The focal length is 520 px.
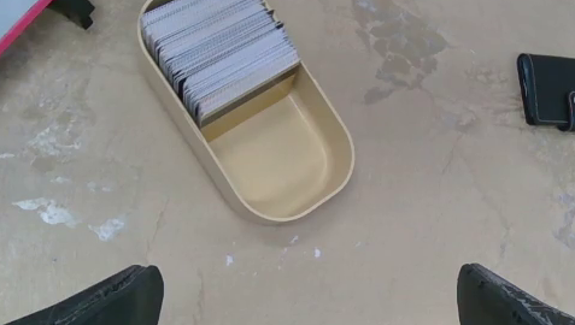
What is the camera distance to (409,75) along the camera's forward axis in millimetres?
479

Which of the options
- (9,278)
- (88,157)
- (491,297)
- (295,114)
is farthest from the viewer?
(295,114)

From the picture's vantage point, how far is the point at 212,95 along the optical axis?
0.356 metres

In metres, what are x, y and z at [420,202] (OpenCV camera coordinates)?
(0.119, 0.036, 0.454)

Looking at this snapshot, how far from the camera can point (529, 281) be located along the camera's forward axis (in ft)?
1.548

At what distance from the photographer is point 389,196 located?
446 millimetres

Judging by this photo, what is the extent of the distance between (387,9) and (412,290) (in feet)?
0.855

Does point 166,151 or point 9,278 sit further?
point 166,151

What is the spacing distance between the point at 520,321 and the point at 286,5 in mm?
400

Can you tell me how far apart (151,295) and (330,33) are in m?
0.364

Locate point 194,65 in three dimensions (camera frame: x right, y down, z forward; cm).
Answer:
(-6.1, -6.4, 35.7)

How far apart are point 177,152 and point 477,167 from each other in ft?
0.905

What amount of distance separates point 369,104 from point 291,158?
9.3 centimetres

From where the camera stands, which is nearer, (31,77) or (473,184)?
(31,77)

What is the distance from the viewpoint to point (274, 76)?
14.73 inches

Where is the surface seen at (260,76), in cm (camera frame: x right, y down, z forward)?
(-1.8, -6.0, 37.0)

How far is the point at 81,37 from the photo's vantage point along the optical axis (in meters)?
0.397

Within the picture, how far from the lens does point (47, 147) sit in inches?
14.73

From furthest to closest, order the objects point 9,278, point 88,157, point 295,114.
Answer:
point 295,114, point 88,157, point 9,278

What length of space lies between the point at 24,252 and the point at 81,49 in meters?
0.149

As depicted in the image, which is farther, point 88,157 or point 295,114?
point 295,114

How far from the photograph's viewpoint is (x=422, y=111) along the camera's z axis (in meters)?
0.475

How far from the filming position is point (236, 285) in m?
0.391
